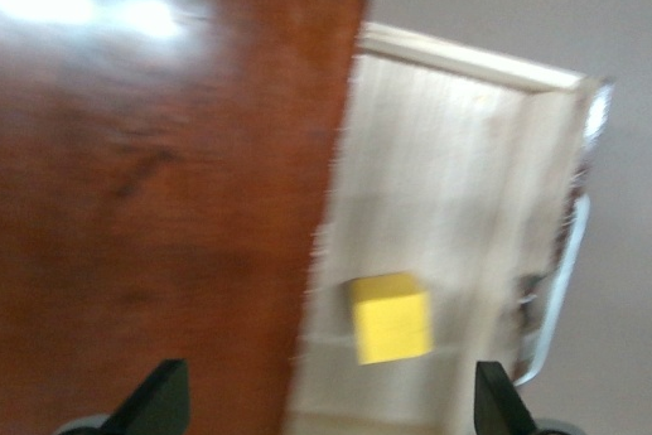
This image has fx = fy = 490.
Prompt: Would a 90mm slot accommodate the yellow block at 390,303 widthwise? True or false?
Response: True.

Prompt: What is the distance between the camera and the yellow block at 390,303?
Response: 354mm.

